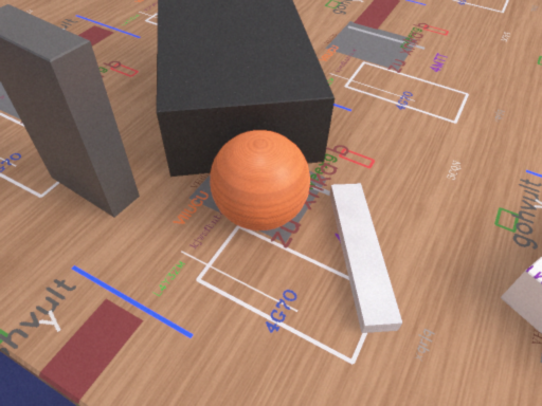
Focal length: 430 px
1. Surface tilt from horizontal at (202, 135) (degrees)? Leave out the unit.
90
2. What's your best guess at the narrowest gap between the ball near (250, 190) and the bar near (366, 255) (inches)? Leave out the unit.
1.0
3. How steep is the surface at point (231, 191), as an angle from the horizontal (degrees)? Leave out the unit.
63
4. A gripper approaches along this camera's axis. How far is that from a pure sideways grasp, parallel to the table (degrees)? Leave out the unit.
50
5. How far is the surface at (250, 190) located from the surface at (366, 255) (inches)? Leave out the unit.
3.5
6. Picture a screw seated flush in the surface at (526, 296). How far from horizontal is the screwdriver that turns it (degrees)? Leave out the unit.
0
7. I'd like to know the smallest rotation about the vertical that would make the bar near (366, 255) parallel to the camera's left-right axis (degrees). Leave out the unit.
85
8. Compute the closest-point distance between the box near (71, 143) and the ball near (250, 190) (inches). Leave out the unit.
2.3
